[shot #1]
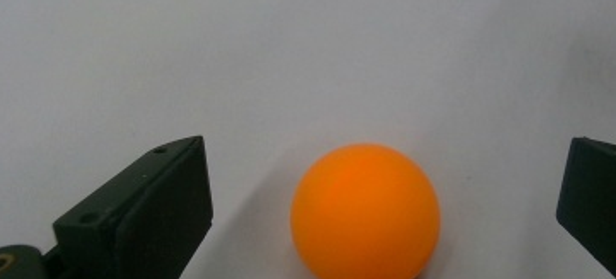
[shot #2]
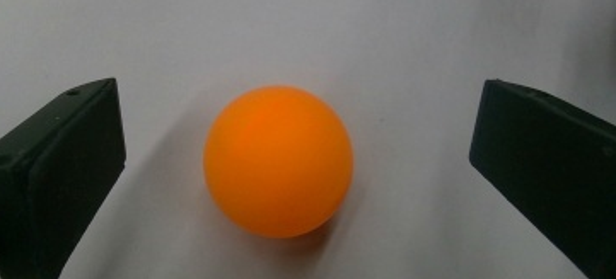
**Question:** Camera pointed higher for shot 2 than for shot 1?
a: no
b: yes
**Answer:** a

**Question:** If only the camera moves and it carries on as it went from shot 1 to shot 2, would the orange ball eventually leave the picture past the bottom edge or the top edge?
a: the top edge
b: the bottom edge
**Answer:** a

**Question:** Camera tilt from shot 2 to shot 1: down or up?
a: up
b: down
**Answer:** a

